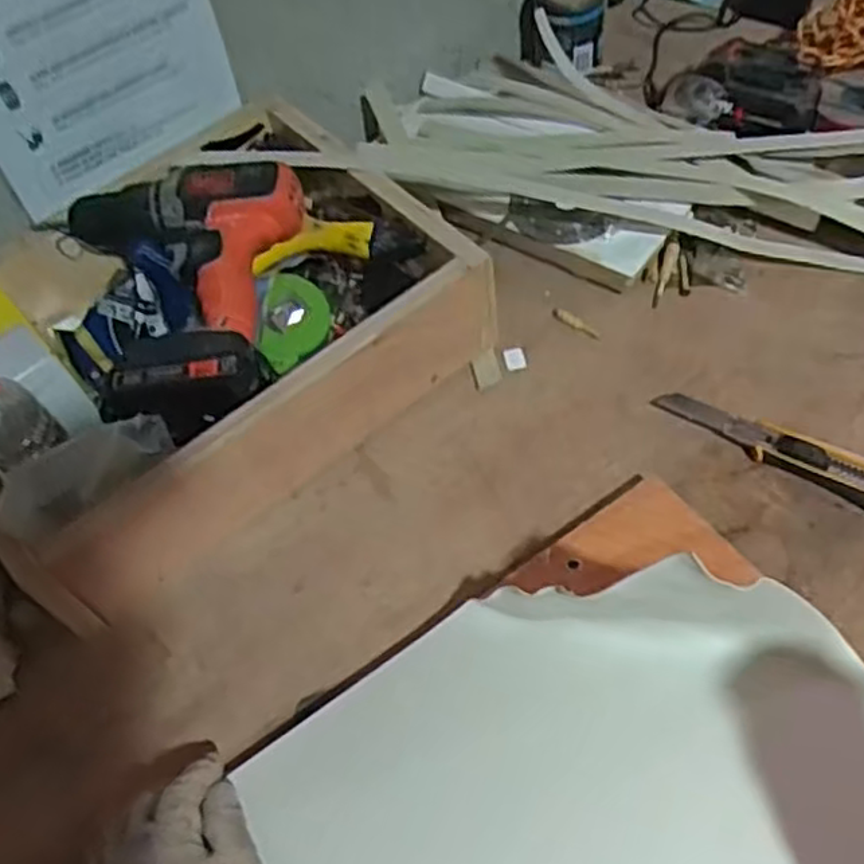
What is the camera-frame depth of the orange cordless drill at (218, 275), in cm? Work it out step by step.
Edges: (187, 165), (187, 439)
True span across the view ≈ 20.7 cm
Span in the image = 439 - 165 = 274 px
Focal length ≈ 840 px
Distance = focal length * true span / span in the image = 840 * 20.7 / 274 = 63.5 cm
